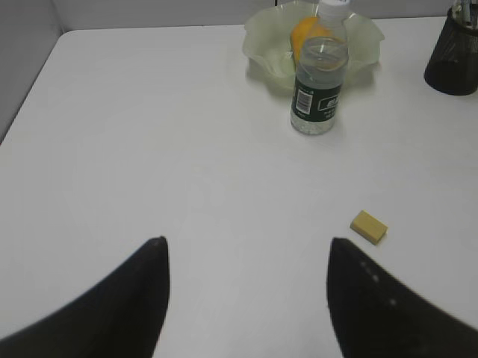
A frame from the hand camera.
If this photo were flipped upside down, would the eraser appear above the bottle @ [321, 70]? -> yes
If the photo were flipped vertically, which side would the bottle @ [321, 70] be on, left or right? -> right
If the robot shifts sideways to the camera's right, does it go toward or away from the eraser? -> toward
